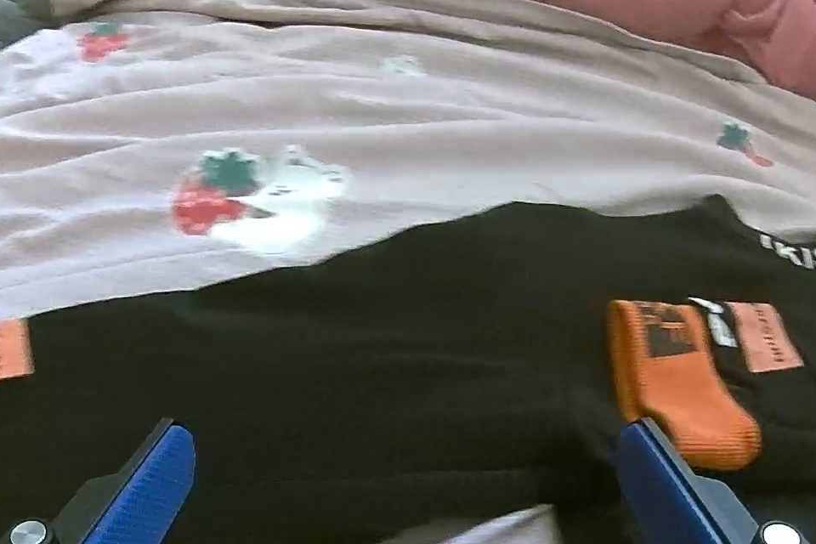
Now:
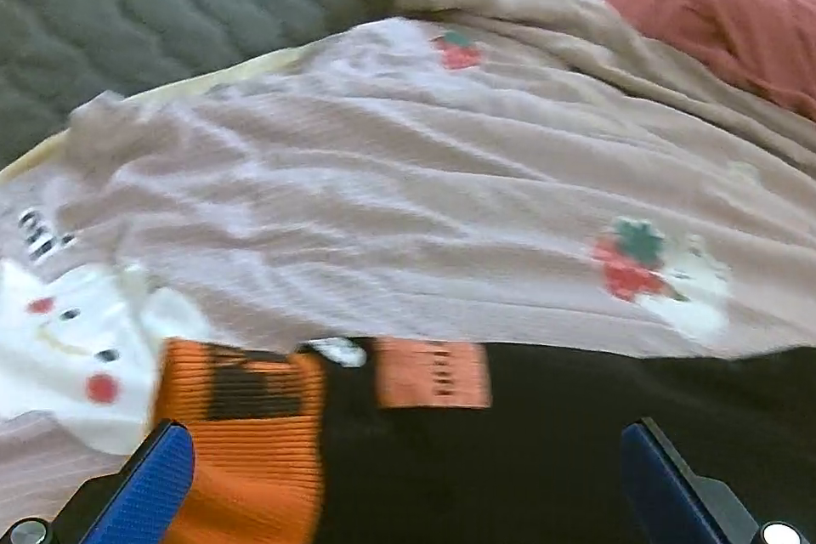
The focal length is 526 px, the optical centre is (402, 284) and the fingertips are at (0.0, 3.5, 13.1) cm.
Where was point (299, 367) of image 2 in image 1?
out of view
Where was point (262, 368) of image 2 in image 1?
out of view
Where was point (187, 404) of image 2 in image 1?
out of view
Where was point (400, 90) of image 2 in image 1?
[23, 102]
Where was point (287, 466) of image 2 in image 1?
out of view
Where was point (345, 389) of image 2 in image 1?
out of view
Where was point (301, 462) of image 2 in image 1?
out of view
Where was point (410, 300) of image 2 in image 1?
[2, 294]
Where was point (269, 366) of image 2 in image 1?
out of view
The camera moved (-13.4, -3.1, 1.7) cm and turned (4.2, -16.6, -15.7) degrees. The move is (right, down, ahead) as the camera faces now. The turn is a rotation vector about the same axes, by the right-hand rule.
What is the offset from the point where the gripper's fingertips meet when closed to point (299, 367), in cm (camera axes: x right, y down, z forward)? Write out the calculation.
Match in image 1: out of view, so can't triangulate
Depth by eye ≈ 15.6 cm
Right of the camera = (x - centre x) × depth / focal length = (299 - 402) × 15.6 / 526 = -3.1 cm
Down from the camera = (y - centre y) × depth / focal length = (367 - 284) × 15.6 / 526 = 2.5 cm
Offset = (right, down, depth) - fingertips = (-3.1, 2.5, 15.6) - (0.0, 3.5, 13.1) = (-3.1, -1.0, 2.5) cm
Between the fingers? no
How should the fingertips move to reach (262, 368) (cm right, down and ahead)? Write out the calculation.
Match in image 1: out of view, so can't triangulate
Depth by eye ≈ 14.8 cm
Right of the camera ≈ -4.1 cm
Down from the camera ≈ 2.4 cm
Offset = (right, down, depth) - fingertips = (-4.1, 2.4, 14.8) - (0.0, 3.5, 13.1) = (-4.1, -1.1, 1.7) cm
Between the fingers? no
